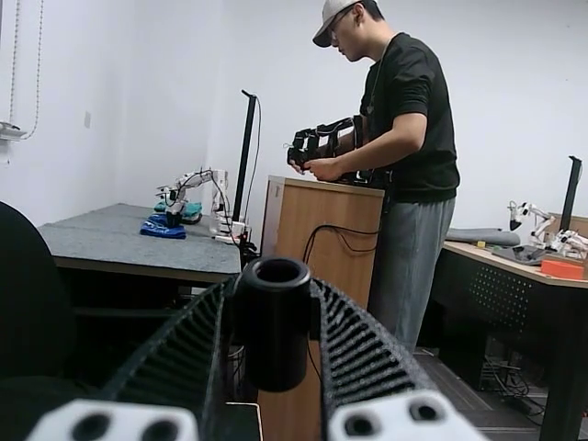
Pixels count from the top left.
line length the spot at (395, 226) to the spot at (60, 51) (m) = 1.1
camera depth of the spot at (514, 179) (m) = 2.5
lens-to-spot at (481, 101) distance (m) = 2.4
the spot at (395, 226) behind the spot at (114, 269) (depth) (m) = 0.3
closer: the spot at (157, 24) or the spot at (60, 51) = spot at (60, 51)
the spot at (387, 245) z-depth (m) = 1.3
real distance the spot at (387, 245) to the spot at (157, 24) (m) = 1.4
